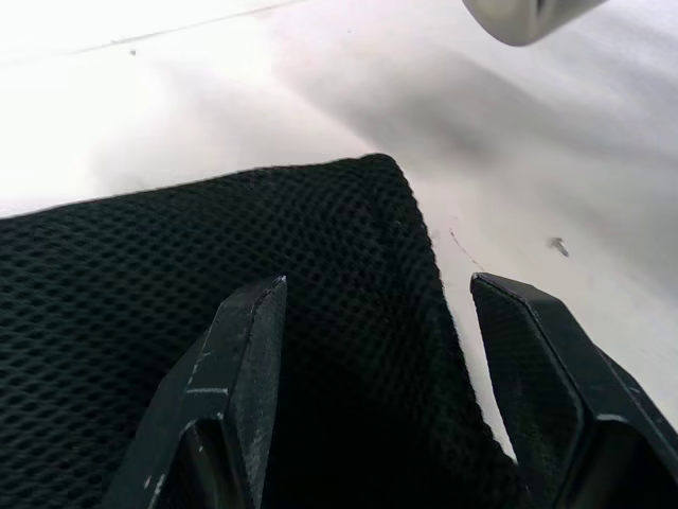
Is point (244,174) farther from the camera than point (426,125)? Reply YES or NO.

NO

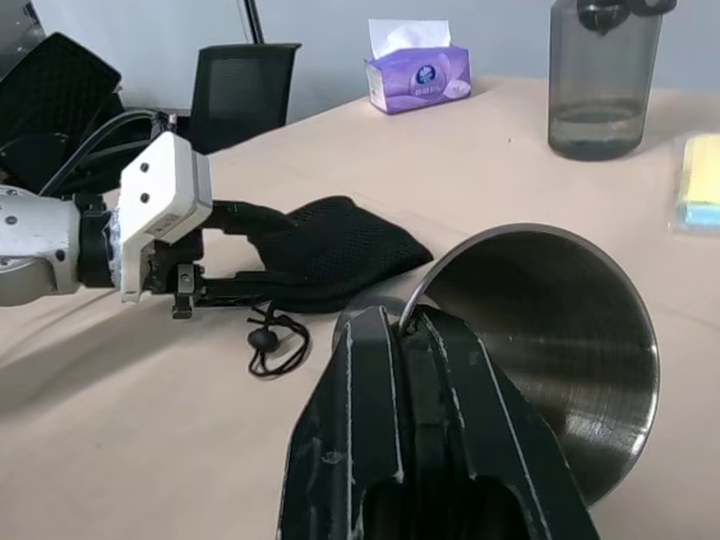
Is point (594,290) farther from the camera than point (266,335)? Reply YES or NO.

NO

